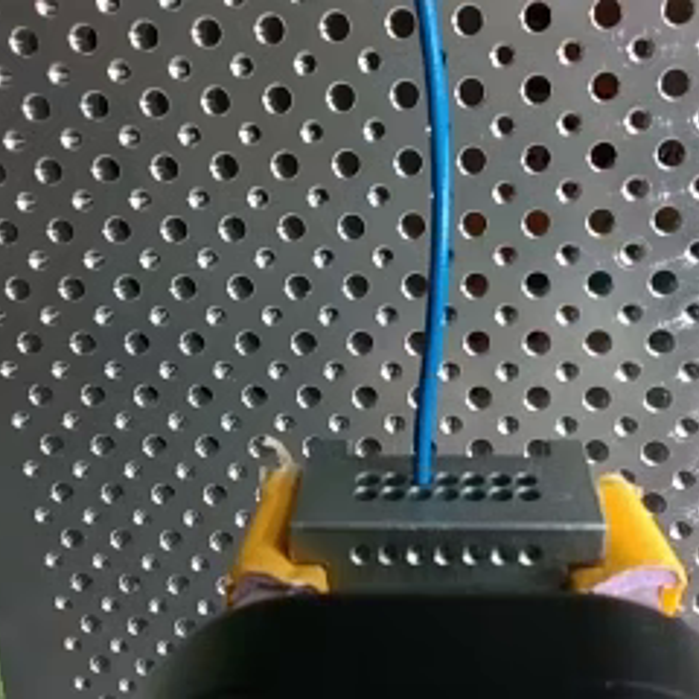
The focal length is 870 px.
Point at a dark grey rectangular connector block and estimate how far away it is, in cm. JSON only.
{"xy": [493, 531], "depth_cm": 11.9}
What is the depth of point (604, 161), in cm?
27.5
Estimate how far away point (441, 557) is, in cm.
12.1
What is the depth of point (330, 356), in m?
0.304
